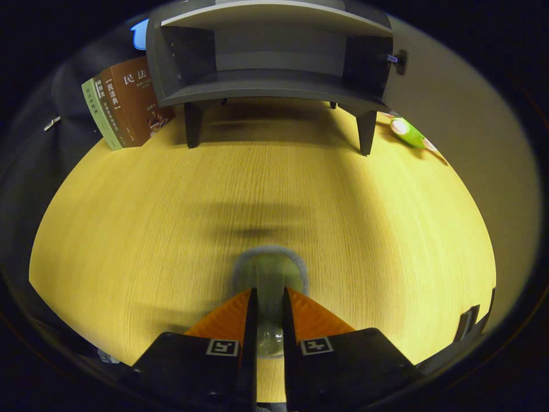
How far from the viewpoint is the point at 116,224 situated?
0.215 meters

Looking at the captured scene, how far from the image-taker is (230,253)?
0.648 ft

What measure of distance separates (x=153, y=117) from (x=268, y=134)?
0.991 feet

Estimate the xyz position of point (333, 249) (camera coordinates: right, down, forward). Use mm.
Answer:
(68, 55, 201)

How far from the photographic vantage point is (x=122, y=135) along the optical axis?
30.3cm

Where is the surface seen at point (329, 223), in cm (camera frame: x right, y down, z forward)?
(6.7, 2.4, 22.2)

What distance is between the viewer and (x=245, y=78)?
0.852ft

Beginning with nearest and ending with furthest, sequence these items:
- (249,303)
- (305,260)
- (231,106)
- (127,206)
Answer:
1. (249,303)
2. (305,260)
3. (127,206)
4. (231,106)

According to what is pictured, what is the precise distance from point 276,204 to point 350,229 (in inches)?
3.90

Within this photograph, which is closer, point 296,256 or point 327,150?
point 296,256

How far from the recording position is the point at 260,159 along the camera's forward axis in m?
0.289

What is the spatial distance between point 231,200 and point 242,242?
0.069 metres

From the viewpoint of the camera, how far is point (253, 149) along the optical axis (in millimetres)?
307

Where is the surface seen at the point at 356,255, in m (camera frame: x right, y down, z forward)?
(0.095, 0.064, 0.196)

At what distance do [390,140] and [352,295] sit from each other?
0.386 m

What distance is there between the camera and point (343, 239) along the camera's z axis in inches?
8.21

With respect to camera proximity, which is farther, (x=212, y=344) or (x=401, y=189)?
(x=401, y=189)

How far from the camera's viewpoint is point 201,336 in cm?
7.0

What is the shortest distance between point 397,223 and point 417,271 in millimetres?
82

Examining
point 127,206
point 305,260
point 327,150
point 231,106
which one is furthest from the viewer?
point 231,106

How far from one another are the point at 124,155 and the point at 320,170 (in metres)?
0.426

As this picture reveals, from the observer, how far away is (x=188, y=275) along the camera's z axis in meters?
0.179

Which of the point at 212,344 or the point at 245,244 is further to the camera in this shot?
the point at 245,244
